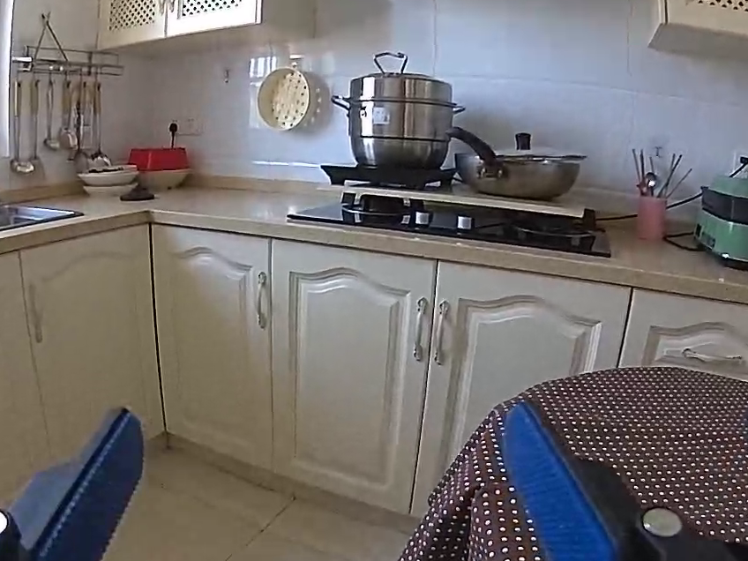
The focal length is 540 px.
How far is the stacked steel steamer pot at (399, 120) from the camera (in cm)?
141.8
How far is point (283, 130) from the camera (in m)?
1.865
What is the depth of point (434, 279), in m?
1.107
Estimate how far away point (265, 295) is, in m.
1.328
